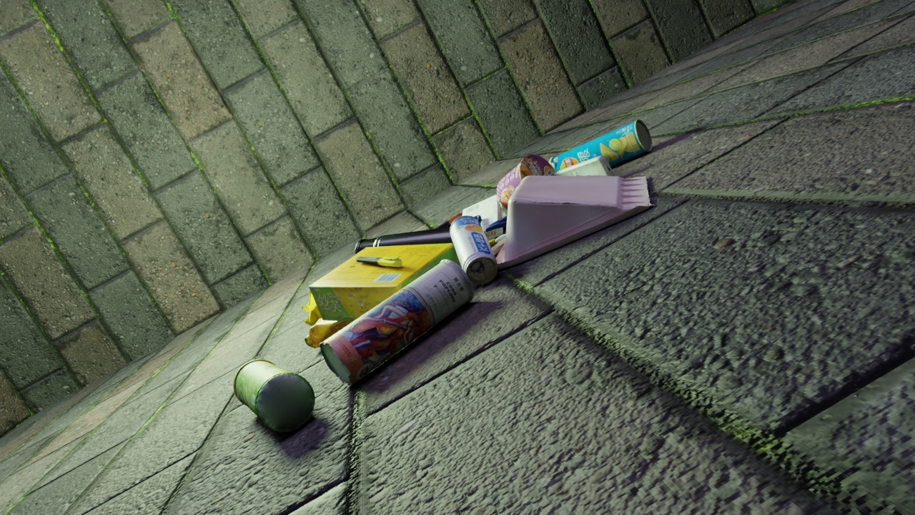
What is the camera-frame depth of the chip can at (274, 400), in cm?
87.1
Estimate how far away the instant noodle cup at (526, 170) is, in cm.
138.4
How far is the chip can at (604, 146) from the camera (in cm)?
138.4
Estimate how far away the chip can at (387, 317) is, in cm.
88.5
